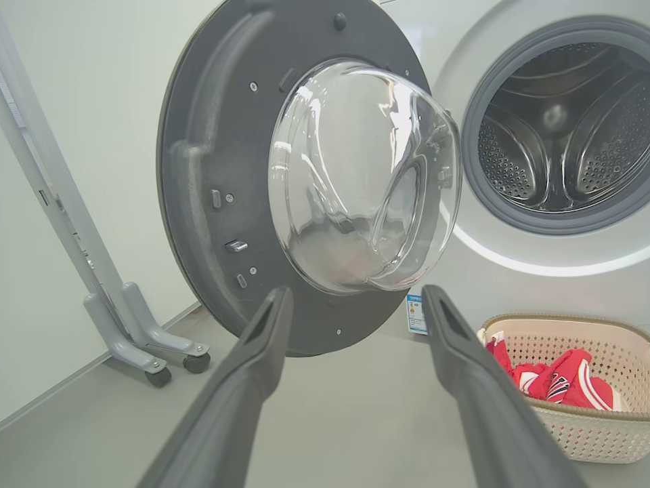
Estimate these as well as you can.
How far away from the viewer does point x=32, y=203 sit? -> Roughly 74.2 centimetres.
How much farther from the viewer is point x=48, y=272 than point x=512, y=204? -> Depth difference is 16.9 centimetres.
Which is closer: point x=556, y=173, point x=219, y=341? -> I'd say point x=556, y=173.
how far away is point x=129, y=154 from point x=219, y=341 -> roughly 51.2 centimetres
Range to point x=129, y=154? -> 85.2 centimetres.
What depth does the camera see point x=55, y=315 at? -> 78.7 centimetres, roughly.
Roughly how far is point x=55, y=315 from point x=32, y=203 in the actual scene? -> It's about 25.4 centimetres.
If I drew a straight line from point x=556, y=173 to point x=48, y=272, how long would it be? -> 107.3 centimetres
